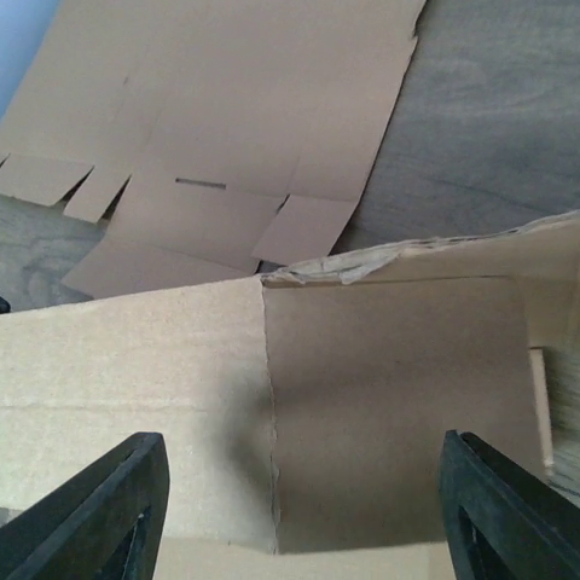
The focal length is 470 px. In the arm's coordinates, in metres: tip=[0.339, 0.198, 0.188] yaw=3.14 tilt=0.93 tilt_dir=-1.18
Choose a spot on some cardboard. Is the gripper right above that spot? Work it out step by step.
Cardboard: at (254, 97)
Going straight down, the gripper lands at: (339, 464)
Error right in the image ≈ -0.125 m
Error up in the image ≈ 0.296 m
Image right, in the arm's axes = (cos(yaw), sin(yaw)) = (cos(3.14), sin(3.14)) = (-1.000, 0.002)
Image up, in the arm's axes = (-sin(yaw), cos(yaw)) = (-0.002, -1.000)
Move = error right × image right + error up × image up = -0.125 × (-1.000, 0.002) + 0.296 × (-0.002, -1.000) = (0.124, -0.296) m
Goal = tip + move = (0.339, 0.198) + (0.124, -0.296) = (0.463, -0.098) m
Length of the move = √(0.124² + (-0.296)²) = 0.321 m
Lined up (within 0.02 m)? 0.321 ≥ 0.02, so no
